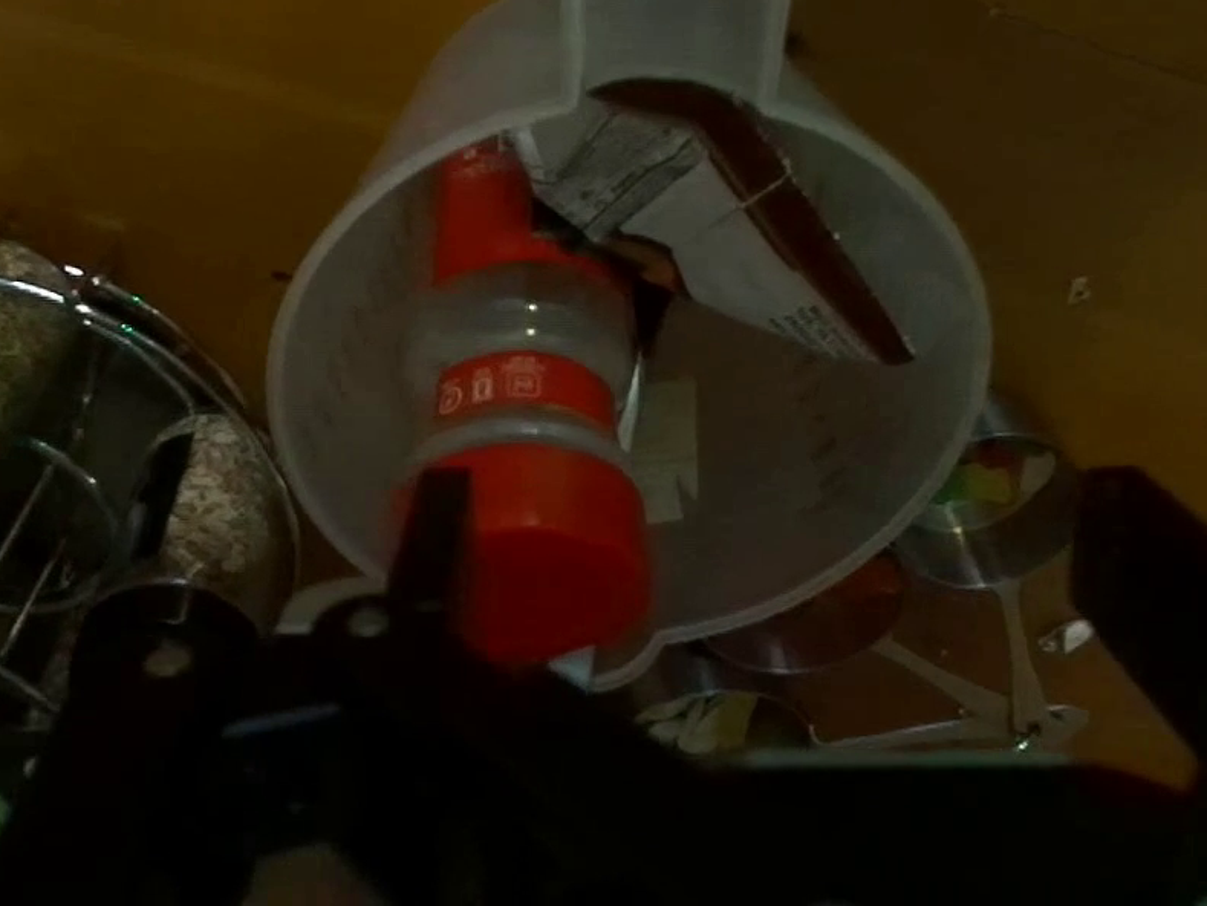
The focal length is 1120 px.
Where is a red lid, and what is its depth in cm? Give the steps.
Location: (557, 559)
Opposite edges: (533, 444), (564, 653)
Size in pixels = sqrt((564 - 533)^2 + (653 - 444)^2) = 211 px
Real size ≈ 4.2 cm
Distance from the camera = focal length * real size / size in pixels = 1120 * 4.2 / 211 = 22.3 cm
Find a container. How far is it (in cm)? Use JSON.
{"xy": [829, 436], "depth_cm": 26.3}
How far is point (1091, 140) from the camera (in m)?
0.315
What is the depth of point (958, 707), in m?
0.427
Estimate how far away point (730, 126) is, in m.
0.223
